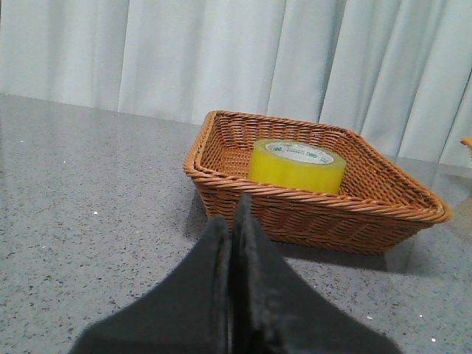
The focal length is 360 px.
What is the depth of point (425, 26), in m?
0.726
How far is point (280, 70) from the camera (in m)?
0.744
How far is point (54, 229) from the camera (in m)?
0.308
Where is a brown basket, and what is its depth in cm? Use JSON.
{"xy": [382, 206], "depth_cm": 29.7}
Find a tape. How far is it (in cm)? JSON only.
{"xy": [287, 164], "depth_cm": 38.4}
